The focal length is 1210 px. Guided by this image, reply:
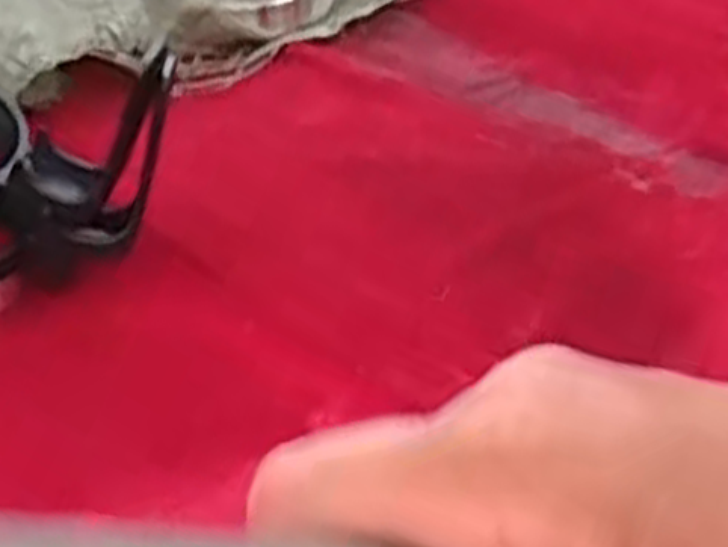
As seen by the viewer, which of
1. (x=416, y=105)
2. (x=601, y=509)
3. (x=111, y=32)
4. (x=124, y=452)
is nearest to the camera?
(x=601, y=509)

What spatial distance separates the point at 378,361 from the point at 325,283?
4.3 cm

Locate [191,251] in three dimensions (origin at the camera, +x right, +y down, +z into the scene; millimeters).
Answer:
(-62, -8, 429)

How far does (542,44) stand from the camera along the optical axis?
0.581 m

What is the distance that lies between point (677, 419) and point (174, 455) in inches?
8.49

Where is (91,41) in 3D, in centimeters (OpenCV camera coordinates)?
(-10.5, -9.0, 46.1)

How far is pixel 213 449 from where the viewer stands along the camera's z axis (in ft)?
1.211

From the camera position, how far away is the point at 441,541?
0.582 feet

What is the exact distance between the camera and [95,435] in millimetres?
372

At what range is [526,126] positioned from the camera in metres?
0.521

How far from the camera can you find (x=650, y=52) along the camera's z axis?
58.9 centimetres

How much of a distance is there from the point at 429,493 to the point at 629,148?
35.8 cm

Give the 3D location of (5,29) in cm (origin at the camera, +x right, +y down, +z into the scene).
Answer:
(-14.1, -9.6, 46.7)

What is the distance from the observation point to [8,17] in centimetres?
47.0

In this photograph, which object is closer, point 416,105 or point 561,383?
point 561,383

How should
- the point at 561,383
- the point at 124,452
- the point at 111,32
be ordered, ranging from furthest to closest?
the point at 111,32 > the point at 124,452 > the point at 561,383

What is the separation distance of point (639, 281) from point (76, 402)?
19.8 cm

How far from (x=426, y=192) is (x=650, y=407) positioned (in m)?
0.282

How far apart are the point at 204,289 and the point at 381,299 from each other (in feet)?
0.203

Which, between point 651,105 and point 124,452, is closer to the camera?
point 124,452

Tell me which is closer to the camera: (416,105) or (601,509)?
(601,509)

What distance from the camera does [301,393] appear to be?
379 mm

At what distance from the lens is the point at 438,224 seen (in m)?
0.449
